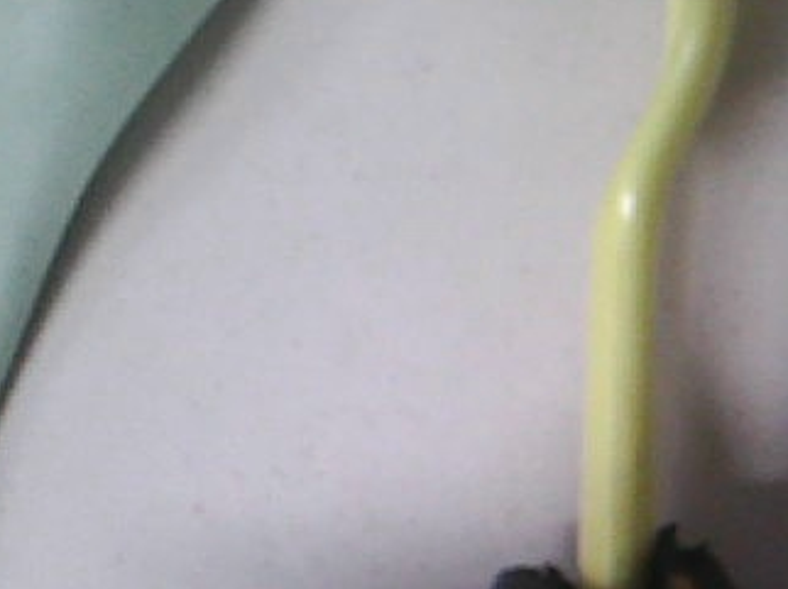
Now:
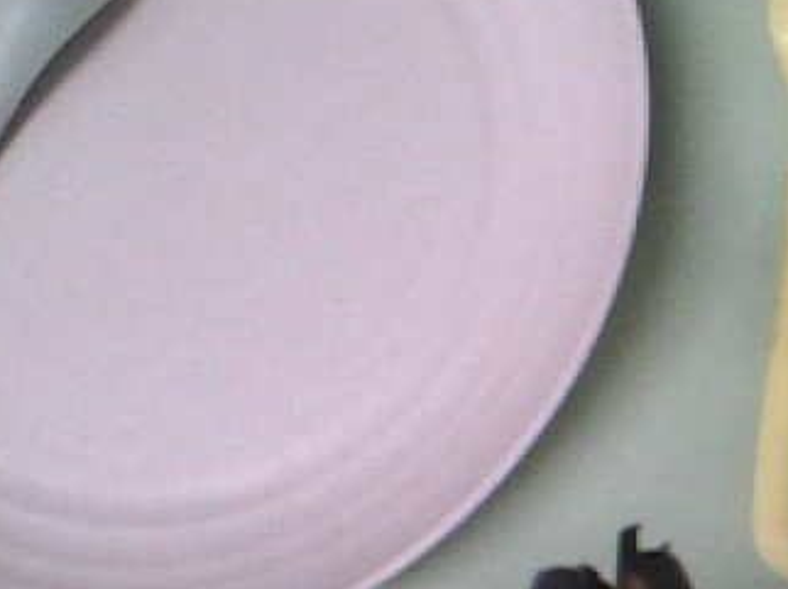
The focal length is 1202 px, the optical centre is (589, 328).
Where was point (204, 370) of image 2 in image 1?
out of view
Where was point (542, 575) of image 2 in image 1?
on the gripper
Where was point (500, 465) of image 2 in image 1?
out of view
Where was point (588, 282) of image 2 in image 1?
out of view
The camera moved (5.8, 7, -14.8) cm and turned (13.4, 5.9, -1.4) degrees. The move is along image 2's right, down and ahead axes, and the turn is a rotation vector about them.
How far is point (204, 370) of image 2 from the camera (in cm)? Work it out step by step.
Same point in image 1: out of view, so can't triangulate
Depth ≈ 27.0 cm
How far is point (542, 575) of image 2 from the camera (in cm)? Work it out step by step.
Same point in image 1: it moves with the camera, so can't triangulate
Depth ≈ 10.9 cm
